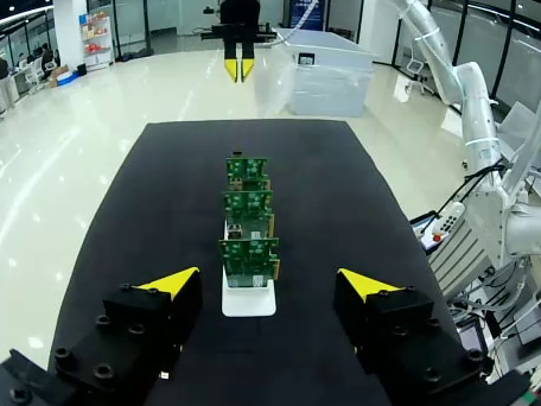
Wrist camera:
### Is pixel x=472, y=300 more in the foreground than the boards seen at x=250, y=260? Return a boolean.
False

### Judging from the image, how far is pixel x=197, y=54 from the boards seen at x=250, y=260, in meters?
5.467 m

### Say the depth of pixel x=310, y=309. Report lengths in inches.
Approximately 14.2 in.

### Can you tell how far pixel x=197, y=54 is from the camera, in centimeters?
445.6 cm or so.

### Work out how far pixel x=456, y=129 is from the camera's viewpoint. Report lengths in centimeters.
About 276.4 cm from the camera.

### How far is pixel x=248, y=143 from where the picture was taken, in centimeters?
68.7 cm or so.

